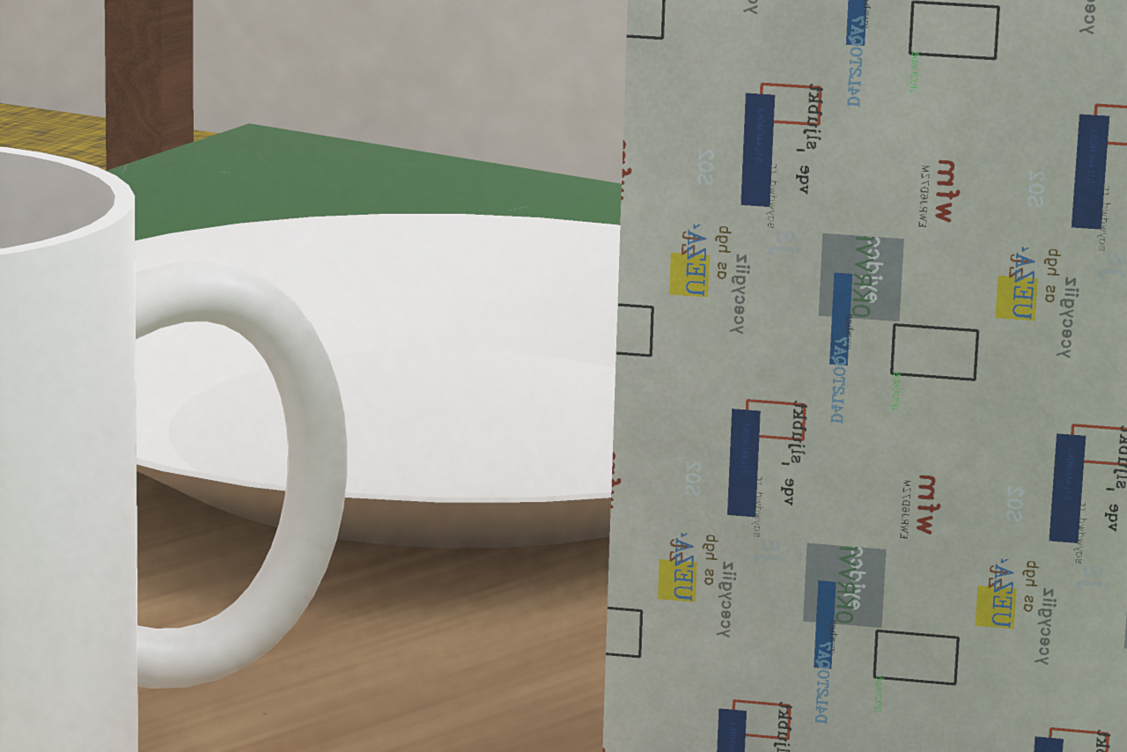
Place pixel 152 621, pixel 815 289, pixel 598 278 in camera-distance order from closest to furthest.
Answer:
pixel 815 289, pixel 152 621, pixel 598 278

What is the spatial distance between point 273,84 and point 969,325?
3910 millimetres

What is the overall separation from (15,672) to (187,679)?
0.165 feet

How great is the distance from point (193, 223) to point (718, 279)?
1.414 ft

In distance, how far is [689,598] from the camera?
58.3 centimetres

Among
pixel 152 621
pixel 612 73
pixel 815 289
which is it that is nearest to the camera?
pixel 815 289

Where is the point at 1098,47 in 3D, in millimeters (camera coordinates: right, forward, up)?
(81, 547, 49)

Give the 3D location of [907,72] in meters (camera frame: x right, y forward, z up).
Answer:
(0.052, 0.553, 0.046)

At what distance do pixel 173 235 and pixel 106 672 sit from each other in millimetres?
302

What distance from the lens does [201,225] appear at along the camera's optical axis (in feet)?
3.205

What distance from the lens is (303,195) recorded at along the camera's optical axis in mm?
1012

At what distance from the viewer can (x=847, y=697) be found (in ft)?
1.916

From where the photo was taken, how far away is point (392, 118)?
4378 millimetres

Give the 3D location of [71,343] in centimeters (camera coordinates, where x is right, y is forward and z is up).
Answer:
(-7.5, 55.2, 0.5)

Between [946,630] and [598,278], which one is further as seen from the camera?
[598,278]

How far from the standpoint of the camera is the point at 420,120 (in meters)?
4.362

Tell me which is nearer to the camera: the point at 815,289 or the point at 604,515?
the point at 815,289

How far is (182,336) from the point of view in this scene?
837 millimetres

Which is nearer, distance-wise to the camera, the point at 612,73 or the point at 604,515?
the point at 604,515

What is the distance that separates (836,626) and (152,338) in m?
0.290

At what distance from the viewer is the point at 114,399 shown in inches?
22.27

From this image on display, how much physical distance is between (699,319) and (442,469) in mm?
208

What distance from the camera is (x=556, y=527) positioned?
72.3 cm
